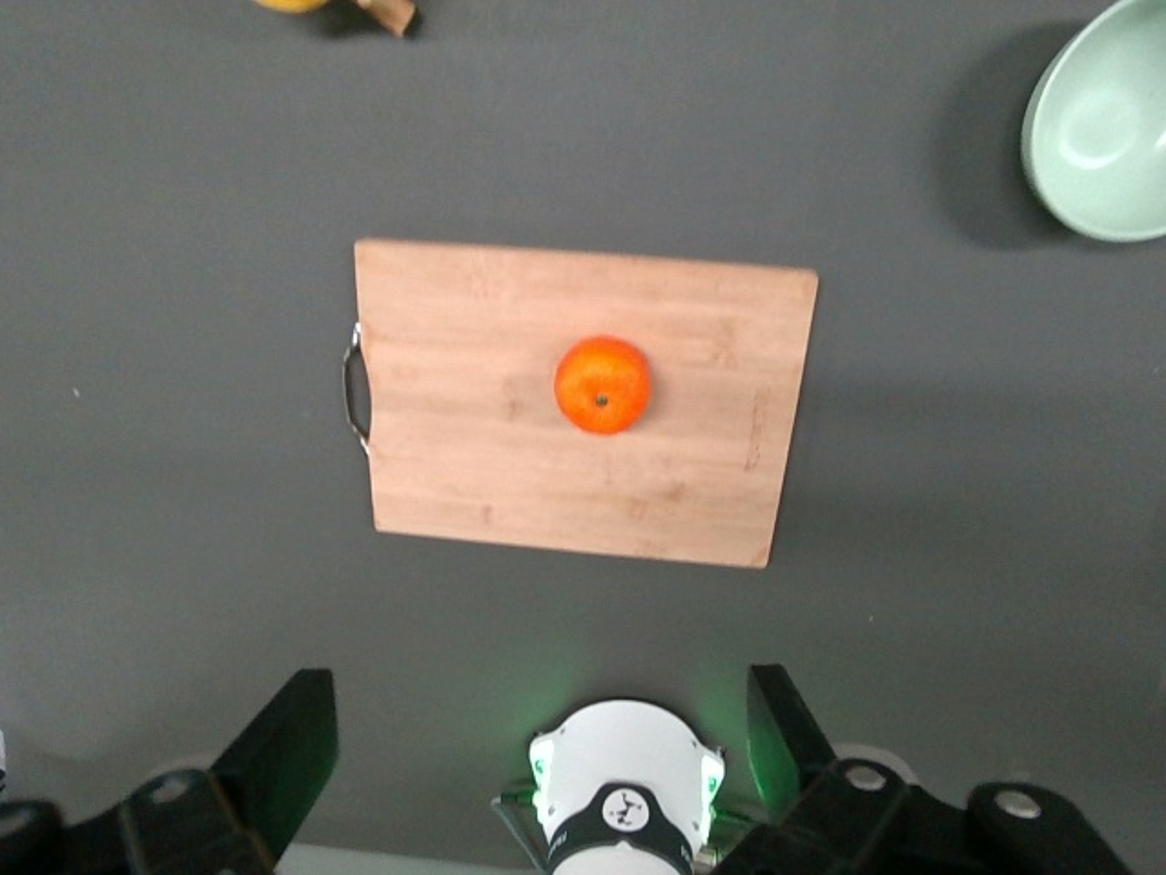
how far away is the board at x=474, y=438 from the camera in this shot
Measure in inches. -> 22.0 inches
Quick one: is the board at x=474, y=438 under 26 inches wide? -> yep
